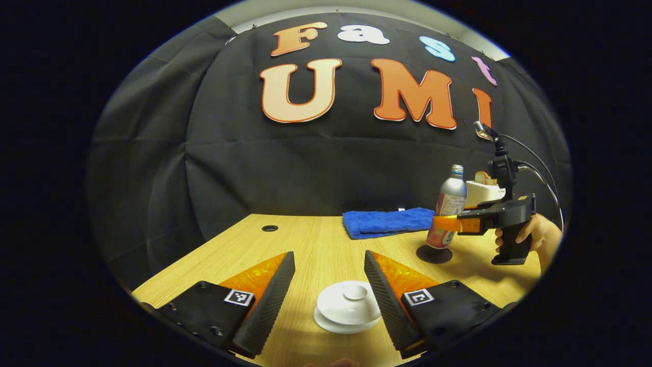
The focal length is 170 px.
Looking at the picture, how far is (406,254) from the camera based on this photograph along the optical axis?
31.9 cm

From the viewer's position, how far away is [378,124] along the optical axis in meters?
0.523

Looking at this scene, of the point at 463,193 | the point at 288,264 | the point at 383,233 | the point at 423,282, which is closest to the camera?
the point at 423,282

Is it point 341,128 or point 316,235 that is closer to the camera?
point 316,235

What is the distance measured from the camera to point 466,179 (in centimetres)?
54.9

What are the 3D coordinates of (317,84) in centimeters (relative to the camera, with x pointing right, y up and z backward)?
(-3.5, 42.9, -48.5)

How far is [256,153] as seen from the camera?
552 millimetres

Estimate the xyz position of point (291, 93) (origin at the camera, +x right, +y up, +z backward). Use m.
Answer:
(-0.133, 0.397, -0.499)

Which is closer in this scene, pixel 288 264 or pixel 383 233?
pixel 288 264

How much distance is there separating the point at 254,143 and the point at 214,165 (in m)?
0.196

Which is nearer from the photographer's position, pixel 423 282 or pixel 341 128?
pixel 423 282

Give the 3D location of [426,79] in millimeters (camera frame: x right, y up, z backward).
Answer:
(396, 489, -414)

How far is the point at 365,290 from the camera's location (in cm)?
15.1

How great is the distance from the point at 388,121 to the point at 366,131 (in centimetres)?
9.6

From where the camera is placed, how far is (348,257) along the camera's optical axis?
33.8cm

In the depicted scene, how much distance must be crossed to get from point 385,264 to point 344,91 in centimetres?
60.3

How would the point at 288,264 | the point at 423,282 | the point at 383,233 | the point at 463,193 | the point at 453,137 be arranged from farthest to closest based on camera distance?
the point at 453,137 > the point at 383,233 > the point at 463,193 > the point at 288,264 > the point at 423,282

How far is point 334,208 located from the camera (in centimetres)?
62.6

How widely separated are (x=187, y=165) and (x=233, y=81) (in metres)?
0.439

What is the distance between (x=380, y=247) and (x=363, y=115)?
485mm

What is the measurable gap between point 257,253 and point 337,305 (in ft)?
0.917

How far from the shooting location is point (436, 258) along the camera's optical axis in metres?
0.271

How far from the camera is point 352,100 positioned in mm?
505
